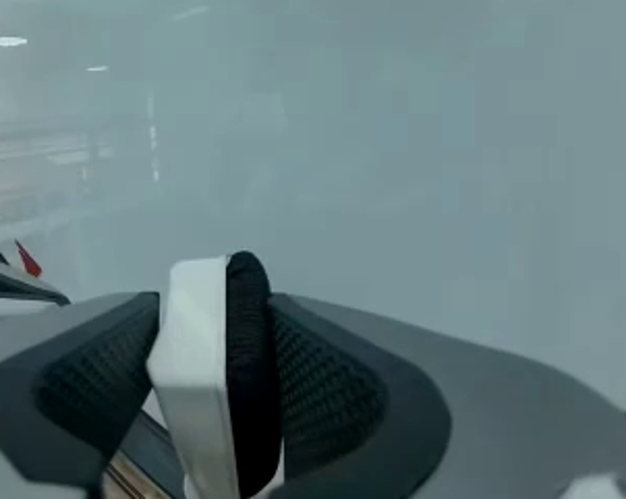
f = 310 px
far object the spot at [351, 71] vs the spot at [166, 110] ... the spot at [166, 110]
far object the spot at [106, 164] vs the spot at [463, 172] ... the spot at [106, 164]
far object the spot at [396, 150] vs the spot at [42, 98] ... the spot at [42, 98]
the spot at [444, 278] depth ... 14 cm
